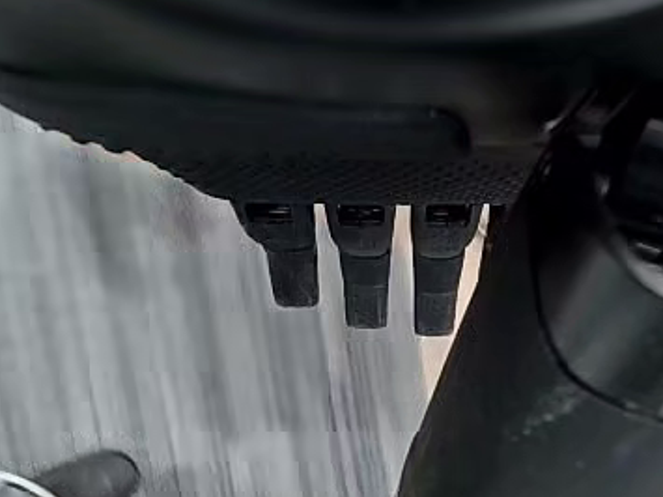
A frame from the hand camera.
Point (x=493, y=96) appears at a camera distance of 2 inches.
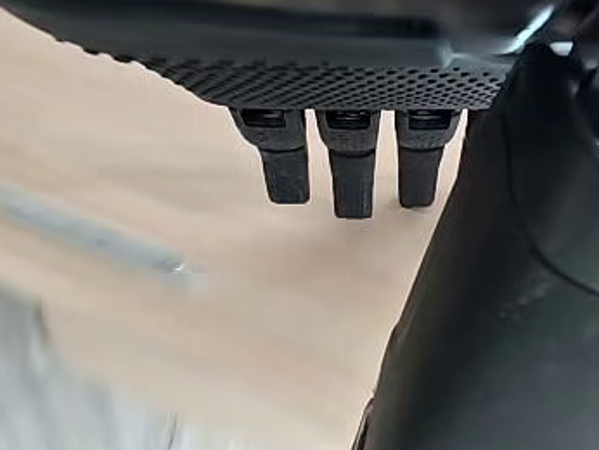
Point (x=314, y=68) appears at a camera distance of 3 inches.
